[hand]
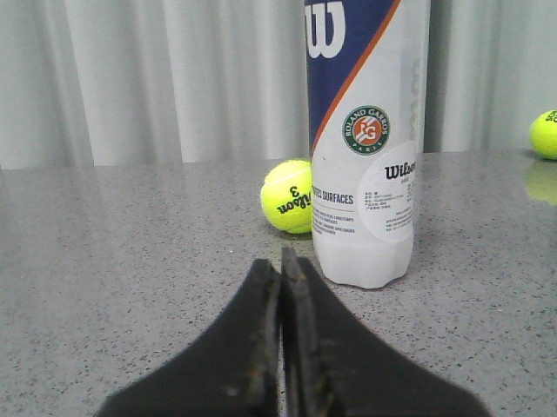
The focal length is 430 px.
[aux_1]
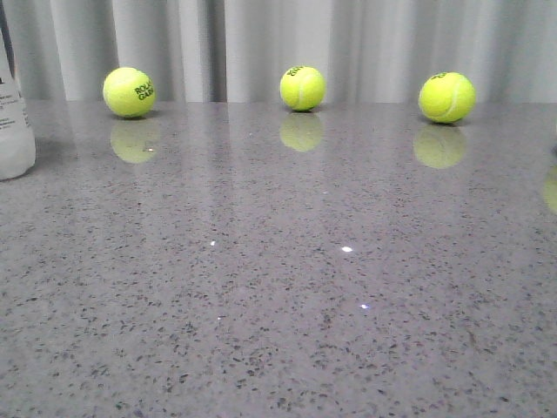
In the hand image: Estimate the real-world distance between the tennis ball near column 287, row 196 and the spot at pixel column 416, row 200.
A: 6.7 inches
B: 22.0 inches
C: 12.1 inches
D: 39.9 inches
A
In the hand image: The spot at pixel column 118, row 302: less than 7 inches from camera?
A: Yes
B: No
B
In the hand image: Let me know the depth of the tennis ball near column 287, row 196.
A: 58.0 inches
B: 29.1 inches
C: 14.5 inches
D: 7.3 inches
C
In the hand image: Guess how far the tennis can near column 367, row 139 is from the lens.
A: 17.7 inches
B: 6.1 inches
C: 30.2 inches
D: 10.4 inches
D
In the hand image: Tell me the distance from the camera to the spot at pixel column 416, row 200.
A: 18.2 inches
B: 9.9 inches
A
